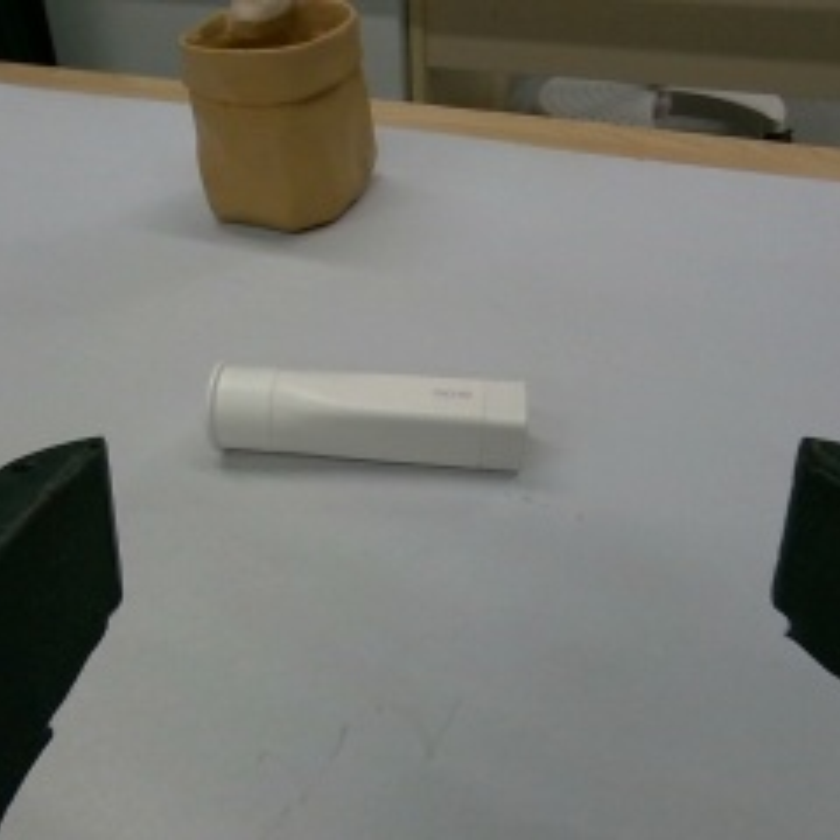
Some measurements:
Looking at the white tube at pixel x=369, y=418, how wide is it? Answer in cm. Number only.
2.5
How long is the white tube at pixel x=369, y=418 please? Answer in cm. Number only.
8.7
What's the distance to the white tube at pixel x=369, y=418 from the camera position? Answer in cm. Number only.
20.9
